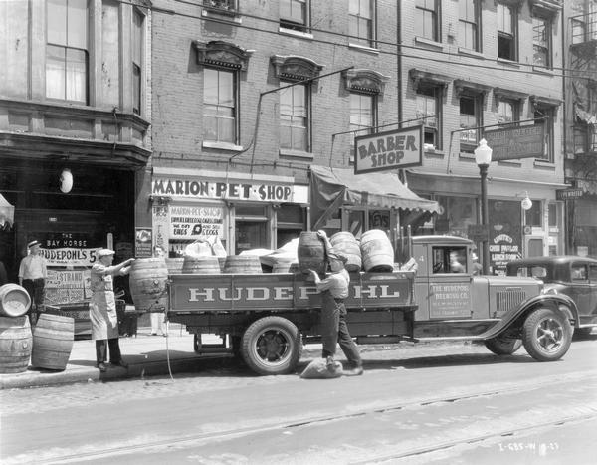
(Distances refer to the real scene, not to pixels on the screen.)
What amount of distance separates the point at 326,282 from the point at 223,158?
26.7 feet

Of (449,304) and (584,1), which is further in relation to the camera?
(584,1)

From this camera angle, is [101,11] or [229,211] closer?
[101,11]

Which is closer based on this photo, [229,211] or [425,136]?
[229,211]

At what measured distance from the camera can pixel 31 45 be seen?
13.6 meters

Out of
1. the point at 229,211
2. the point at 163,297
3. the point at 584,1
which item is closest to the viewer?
the point at 163,297

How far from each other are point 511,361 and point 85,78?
9949mm

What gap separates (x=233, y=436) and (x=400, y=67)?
16.1 meters

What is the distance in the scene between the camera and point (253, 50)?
17531mm

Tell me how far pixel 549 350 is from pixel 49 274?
10.0 m

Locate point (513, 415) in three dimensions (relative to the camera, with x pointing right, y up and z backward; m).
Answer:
(2.24, -1.90, -7.30)

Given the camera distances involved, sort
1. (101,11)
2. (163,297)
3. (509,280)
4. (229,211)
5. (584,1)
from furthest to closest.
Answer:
1. (584,1)
2. (229,211)
3. (101,11)
4. (509,280)
5. (163,297)

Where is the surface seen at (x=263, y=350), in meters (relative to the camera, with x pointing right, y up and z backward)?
(-0.51, -1.72, -10.22)

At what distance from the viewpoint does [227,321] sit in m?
10.2

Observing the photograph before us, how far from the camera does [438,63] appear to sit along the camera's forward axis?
2148 cm

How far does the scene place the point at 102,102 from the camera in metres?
14.5

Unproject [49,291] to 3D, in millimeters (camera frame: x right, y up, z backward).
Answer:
(-5246, -1236, -14781)

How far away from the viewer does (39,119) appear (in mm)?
13664

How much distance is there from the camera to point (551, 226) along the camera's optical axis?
25.1 metres

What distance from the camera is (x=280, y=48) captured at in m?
18.2

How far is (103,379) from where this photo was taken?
9.89 metres

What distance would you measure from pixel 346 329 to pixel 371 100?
11.6 metres

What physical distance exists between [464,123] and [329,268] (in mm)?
13878
